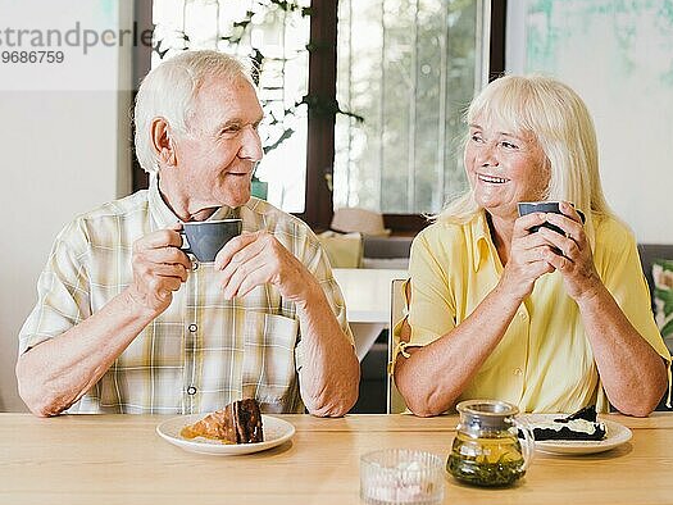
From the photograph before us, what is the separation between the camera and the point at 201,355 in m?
1.95

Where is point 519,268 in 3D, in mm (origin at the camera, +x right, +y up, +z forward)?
(312, -27, 1817)

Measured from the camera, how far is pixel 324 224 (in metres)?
5.64

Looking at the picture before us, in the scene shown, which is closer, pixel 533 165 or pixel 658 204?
pixel 533 165

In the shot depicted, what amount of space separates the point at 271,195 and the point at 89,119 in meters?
1.27

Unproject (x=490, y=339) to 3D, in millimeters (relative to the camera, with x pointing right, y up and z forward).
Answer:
(266, -150, 1847)

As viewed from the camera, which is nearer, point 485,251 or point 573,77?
point 485,251

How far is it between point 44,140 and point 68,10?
554mm

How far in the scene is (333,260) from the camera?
485 centimetres

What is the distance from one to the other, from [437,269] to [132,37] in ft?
10.9

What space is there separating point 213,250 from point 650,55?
13.5ft

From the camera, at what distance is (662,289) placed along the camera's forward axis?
484 centimetres

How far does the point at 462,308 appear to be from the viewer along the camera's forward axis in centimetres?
201

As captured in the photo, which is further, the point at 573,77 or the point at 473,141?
the point at 573,77

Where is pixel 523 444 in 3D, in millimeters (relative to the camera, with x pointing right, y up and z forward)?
(258, -264, 1473)

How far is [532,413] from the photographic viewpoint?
74.1 inches

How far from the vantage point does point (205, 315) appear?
196 cm

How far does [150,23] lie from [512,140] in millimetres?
3439

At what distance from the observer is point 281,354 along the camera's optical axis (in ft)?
6.49

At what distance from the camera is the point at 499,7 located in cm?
566

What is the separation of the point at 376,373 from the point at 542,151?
7.93ft
